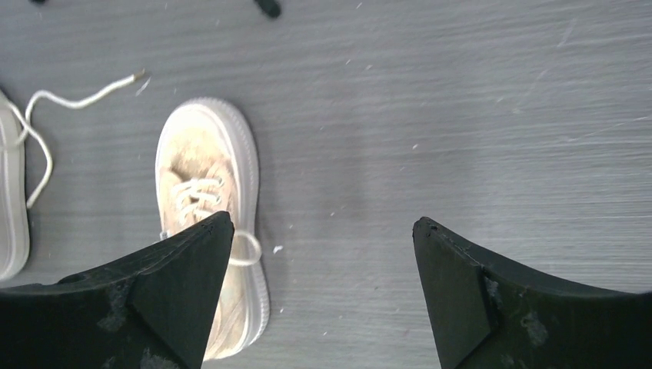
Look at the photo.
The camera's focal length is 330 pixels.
nearer the camera, the spot at (16, 133) or the spot at (267, 234): spot at (267, 234)
nearest to cam (the spot at (287, 259)|the spot at (13, 127)): spot at (287, 259)
camera depth of the spot at (167, 162) (inches): 12.5
Euclidean the spot at (13, 127)–the spot at (241, 207) (inches): 12.9
measured depth of the spot at (292, 28) (inches): 13.6
